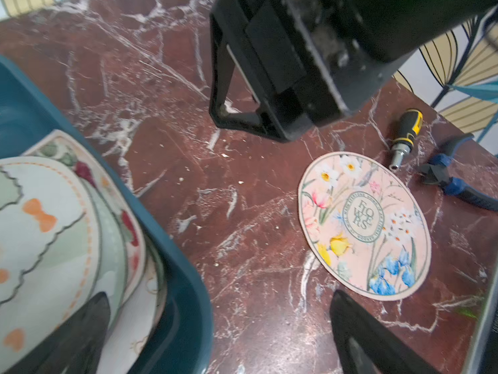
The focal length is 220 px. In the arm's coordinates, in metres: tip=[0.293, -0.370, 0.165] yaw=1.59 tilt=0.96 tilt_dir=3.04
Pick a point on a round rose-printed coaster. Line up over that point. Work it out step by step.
Round rose-printed coaster: pixel (365, 227)
Where the gripper would land: (201, 298)
Error right in the image ~ 0.213 m
Error up in the image ~ 0.074 m
Image right, in the arm's axes = (cos(yaw), sin(yaw)) = (cos(1.59), sin(1.59)) = (-0.019, 1.000)
Image up, in the arm's axes = (-sin(yaw), cos(yaw)) = (-1.000, -0.019)
Move = error right * image right + error up * image up = 0.213 * (-0.019, 1.000) + 0.074 * (-1.000, -0.019) = (-0.078, 0.212) m
Goal = tip + move = (0.293, -0.370) + (-0.078, 0.212) = (0.215, -0.158) m
Distance to move = sqrt((-0.078)**2 + 0.212**2) = 0.226 m
Lined up before moving (within 0.02 m)? 0.226 >= 0.02, so no
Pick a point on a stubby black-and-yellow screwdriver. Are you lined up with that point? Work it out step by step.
Stubby black-and-yellow screwdriver: pixel (411, 120)
Where the gripper would land: (201, 298)
Error right in the image ~ 0.319 m
Error up in the image ~ 0.224 m
Image right, in the arm's axes = (cos(yaw), sin(yaw)) = (cos(1.59), sin(1.59)) = (-0.019, 1.000)
Image up, in the arm's axes = (-sin(yaw), cos(yaw)) = (-1.000, -0.019)
Move = error right * image right + error up * image up = 0.319 * (-0.019, 1.000) + 0.224 * (-1.000, -0.019) = (-0.230, 0.315) m
Goal = tip + move = (0.293, -0.370) + (-0.230, 0.315) = (0.063, -0.055) m
Distance to move = sqrt((-0.230)**2 + 0.315**2) = 0.390 m
Lined up (within 0.02 m)? 0.390 >= 0.02, so no
